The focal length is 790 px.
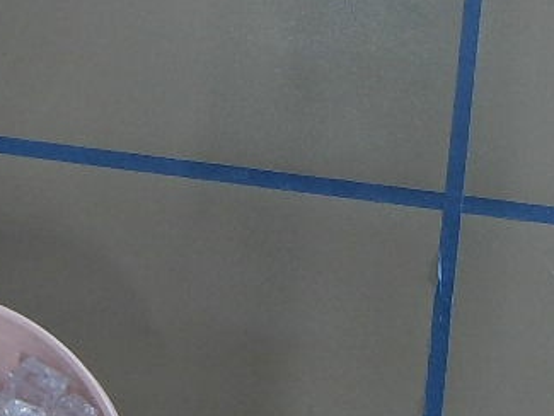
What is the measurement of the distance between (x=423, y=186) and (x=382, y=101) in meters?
0.055

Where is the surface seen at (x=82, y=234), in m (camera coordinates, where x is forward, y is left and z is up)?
(0.447, 0.109, -0.015)

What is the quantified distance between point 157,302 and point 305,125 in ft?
0.426

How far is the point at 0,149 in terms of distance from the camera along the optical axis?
0.458 metres

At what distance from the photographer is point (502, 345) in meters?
0.425

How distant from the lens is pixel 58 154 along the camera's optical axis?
45.6cm

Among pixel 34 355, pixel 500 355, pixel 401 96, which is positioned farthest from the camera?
pixel 401 96

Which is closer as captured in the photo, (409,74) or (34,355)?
(34,355)

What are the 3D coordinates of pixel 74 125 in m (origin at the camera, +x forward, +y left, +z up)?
(0.459, 0.117, 0.048)

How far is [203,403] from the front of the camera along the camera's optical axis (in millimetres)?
426

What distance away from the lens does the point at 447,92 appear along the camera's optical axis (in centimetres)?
45.3

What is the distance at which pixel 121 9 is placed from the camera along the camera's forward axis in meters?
0.471

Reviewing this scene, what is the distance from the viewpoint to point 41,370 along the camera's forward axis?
15.50 inches

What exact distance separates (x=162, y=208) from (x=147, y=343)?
74 millimetres

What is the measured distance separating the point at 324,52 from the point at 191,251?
140 mm

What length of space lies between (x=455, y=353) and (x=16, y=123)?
28.1 centimetres

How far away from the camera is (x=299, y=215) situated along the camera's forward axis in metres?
0.443

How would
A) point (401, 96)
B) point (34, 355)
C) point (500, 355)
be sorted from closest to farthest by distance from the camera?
point (34, 355) < point (500, 355) < point (401, 96)

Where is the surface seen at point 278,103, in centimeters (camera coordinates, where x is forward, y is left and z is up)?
(45.6, -0.1, 6.1)

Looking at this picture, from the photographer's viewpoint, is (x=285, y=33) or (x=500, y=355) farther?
(x=285, y=33)

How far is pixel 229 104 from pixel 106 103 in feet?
0.235

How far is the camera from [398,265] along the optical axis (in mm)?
436
